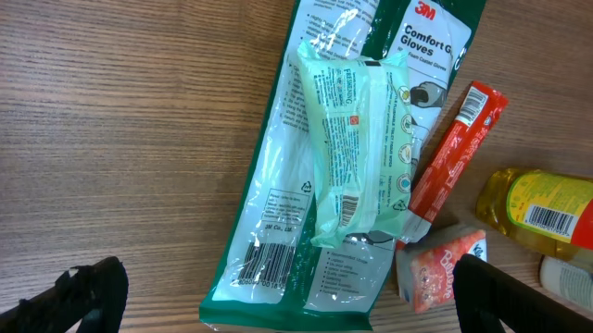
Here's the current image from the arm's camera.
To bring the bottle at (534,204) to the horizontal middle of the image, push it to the left.
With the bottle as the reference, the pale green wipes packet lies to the left in the picture.
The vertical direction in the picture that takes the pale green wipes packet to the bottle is down.
